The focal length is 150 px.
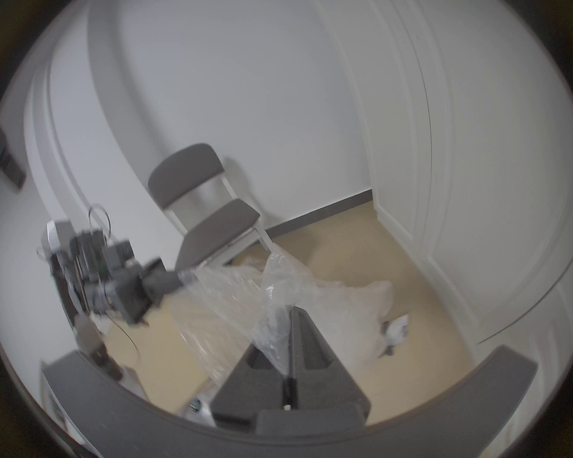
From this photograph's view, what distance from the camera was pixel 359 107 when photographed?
498 mm

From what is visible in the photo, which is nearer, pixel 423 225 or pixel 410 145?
pixel 410 145

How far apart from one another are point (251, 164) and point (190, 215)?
19.58 inches

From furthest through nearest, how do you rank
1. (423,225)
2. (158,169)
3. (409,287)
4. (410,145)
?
1. (158,169)
2. (409,287)
3. (423,225)
4. (410,145)

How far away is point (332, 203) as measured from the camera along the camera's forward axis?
1026 mm

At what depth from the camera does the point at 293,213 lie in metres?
1.056

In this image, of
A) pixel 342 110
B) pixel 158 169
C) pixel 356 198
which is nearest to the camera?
pixel 158 169

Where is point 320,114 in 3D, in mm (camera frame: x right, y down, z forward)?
(184, -620, 699)

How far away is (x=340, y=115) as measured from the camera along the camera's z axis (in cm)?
69.9

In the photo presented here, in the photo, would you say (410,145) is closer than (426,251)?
Yes

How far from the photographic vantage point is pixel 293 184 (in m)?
0.936

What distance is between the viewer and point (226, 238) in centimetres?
50.4

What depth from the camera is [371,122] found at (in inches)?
18.72

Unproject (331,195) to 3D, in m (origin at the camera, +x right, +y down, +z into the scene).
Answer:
(0.304, -0.228, 0.990)

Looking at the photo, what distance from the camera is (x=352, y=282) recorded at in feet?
2.133

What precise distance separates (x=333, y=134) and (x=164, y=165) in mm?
910

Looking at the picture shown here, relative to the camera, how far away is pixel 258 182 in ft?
3.009

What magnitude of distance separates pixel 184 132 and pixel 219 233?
0.680 m

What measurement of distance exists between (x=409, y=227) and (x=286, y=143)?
2.414ft

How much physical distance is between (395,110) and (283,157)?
2.033ft

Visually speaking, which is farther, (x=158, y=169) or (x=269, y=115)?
(x=269, y=115)

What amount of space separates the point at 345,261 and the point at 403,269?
0.286 metres

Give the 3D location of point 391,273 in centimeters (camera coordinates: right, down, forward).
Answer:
(46.9, 19.7, 59.1)
